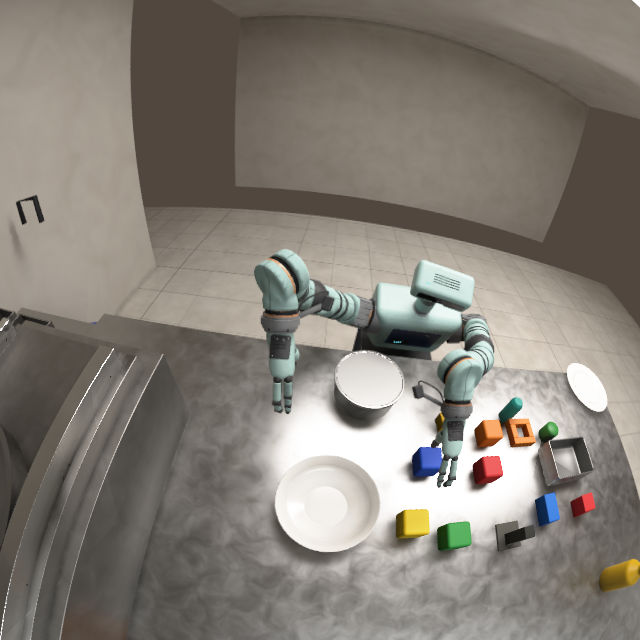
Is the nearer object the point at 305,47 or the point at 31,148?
the point at 31,148

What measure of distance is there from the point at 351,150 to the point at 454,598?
5276 millimetres

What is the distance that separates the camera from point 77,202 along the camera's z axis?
4.962ft

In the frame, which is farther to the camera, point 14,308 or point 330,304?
point 14,308

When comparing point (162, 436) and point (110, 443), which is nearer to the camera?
point (110, 443)

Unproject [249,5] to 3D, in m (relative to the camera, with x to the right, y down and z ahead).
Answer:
(-0.969, -4.321, 2.320)

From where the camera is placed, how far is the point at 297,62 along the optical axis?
3.40 metres

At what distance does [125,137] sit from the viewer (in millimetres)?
1799

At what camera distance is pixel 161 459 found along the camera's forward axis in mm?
583

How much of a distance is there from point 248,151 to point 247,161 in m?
0.19

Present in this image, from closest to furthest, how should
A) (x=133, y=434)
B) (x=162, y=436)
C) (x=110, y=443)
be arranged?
(x=110, y=443) < (x=133, y=434) < (x=162, y=436)

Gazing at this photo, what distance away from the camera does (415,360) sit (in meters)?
1.00

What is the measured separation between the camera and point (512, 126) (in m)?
3.58

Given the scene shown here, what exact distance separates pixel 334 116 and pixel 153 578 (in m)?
5.32

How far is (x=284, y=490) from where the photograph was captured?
1.995 ft

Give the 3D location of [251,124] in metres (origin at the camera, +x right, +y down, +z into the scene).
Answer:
(-1.158, -3.305, 4.162)

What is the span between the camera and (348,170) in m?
4.62

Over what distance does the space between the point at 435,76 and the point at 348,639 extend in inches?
223.71

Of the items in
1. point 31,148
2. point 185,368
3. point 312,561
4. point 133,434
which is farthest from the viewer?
point 31,148

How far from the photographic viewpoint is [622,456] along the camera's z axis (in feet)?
2.17

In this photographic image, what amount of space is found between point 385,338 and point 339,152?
4408 mm

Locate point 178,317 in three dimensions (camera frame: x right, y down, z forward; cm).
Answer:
(-119.4, -2.1, 230.7)

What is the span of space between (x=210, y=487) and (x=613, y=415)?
3466 mm
